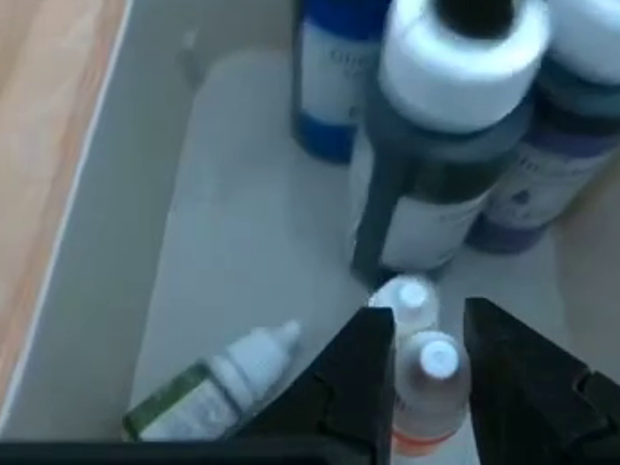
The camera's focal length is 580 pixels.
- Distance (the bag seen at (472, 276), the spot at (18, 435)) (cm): Not in view
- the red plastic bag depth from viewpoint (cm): No red plastic bag in view
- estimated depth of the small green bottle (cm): 14.6
